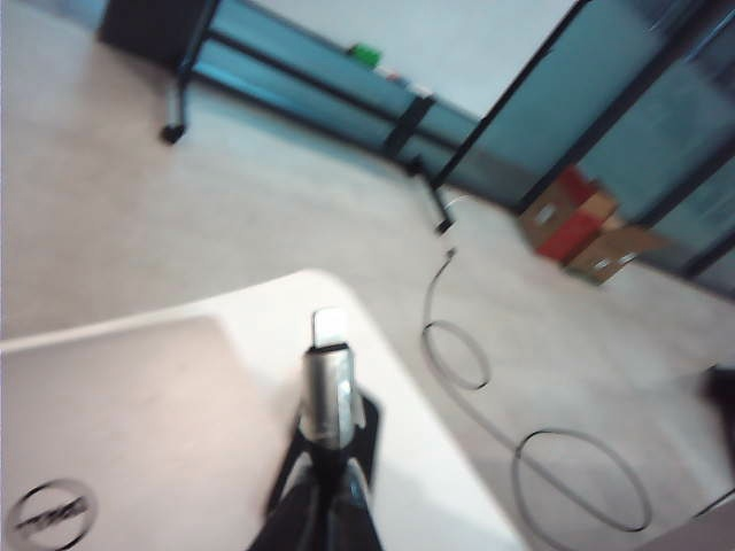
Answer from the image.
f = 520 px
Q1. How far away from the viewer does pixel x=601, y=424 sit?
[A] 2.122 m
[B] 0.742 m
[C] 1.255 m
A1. A

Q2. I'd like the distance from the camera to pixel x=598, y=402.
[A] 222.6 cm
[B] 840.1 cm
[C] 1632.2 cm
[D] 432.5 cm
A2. A

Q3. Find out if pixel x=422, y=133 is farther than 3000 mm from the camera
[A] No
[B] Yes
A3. A

